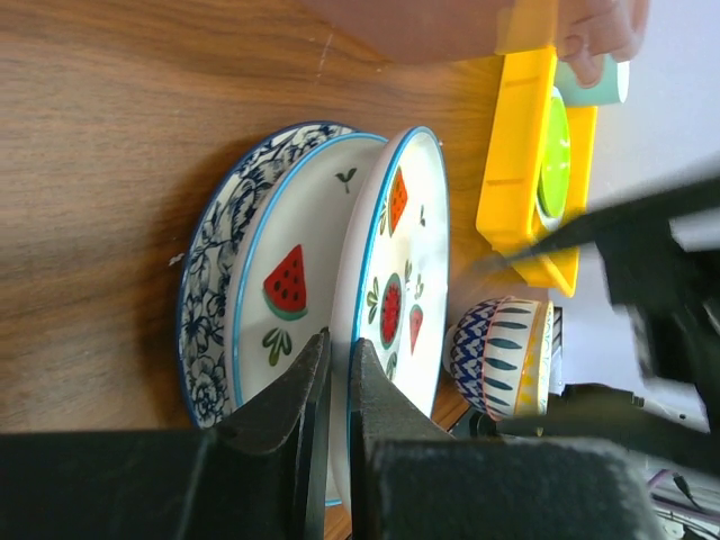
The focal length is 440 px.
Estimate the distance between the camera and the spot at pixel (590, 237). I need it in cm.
That's 20.6 cm.
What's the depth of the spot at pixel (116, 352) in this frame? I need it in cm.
Somewhere near 18.3 cm.
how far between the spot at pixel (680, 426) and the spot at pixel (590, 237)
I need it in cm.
They're about 9.5 cm apart.
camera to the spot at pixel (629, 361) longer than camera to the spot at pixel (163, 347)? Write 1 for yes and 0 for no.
1
